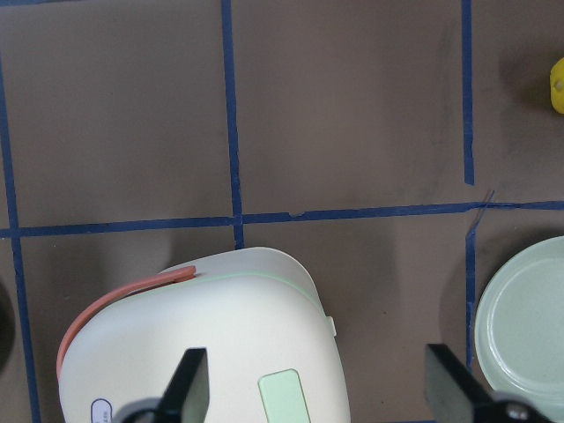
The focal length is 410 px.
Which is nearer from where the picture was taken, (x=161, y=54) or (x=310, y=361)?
(x=310, y=361)

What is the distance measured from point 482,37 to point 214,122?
11.36 inches

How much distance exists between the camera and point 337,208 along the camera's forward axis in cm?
43.2

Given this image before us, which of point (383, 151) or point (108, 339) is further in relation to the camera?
point (383, 151)

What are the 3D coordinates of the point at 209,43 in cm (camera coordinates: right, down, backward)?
(-8.0, -17.0, -41.8)

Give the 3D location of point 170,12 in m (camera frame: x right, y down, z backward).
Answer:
(-0.119, -0.201, -0.416)

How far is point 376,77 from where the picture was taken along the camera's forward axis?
42.0 cm

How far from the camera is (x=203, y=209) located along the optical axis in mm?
434

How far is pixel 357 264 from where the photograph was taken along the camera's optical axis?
17.22 inches

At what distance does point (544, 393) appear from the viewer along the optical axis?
435mm

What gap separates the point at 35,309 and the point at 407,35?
49.4 cm

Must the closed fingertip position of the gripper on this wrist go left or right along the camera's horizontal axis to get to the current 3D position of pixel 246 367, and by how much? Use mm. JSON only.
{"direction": "left", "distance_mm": 37}

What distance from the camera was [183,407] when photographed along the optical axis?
0.364ft

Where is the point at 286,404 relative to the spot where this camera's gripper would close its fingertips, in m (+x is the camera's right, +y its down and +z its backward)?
(-0.011, 0.063, -0.096)

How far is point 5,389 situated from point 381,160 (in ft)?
1.612

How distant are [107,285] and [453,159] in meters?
0.394

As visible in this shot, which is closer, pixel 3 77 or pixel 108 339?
pixel 108 339

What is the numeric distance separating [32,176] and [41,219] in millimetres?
47

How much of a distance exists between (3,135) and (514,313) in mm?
573

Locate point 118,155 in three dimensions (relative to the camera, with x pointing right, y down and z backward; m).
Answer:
(-0.178, -0.056, -0.429)

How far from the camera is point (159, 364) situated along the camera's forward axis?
0.841ft

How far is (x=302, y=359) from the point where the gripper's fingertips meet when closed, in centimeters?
10.4

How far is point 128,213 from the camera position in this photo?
0.435 meters

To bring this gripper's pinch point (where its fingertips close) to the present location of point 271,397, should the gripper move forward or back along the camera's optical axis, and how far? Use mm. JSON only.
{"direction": "forward", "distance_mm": 96}

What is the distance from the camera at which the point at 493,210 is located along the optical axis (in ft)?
1.413
